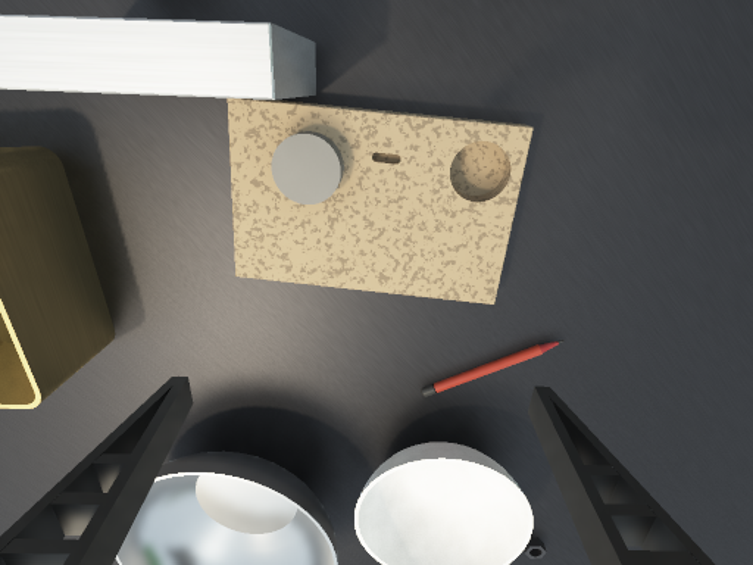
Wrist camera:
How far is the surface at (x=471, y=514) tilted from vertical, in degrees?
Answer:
roughly 49 deg
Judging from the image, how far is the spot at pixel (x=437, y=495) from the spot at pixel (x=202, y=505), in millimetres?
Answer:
roughly 211 millimeters
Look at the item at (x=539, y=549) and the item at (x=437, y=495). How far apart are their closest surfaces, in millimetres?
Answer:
roughly 53 millimeters
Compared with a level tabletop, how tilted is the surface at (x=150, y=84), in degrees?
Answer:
roughly 1 deg
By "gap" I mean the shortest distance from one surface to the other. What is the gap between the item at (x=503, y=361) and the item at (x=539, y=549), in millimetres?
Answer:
roughly 181 millimeters
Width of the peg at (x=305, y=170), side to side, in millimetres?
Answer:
roughly 39 millimeters
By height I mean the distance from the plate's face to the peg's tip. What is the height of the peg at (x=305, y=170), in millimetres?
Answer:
roughly 13 millimeters
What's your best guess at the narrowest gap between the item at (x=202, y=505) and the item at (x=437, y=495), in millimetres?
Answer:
roughly 17 millimeters
